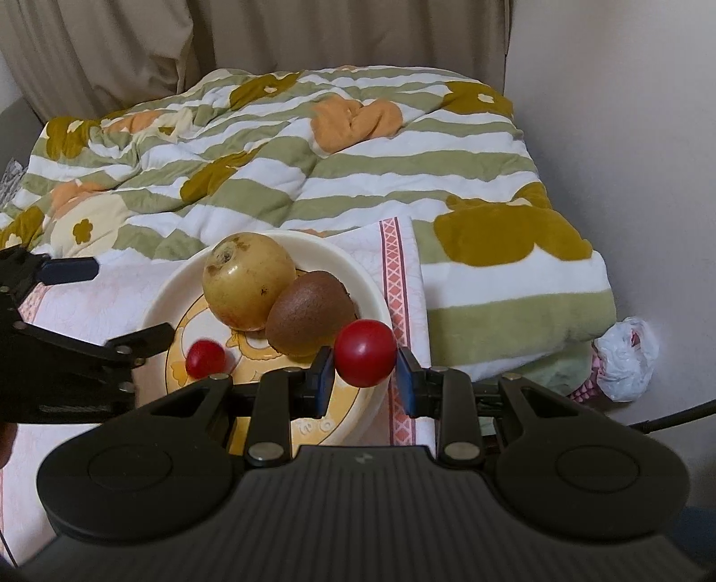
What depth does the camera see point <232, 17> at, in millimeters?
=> approximately 885 mm
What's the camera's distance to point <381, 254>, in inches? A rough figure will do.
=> approximately 12 in
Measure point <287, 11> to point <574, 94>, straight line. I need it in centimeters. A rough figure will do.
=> approximately 99 cm
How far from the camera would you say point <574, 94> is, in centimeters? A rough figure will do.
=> approximately 60 cm
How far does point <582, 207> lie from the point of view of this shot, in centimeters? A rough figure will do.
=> approximately 68 cm
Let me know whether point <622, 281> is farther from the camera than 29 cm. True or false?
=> true
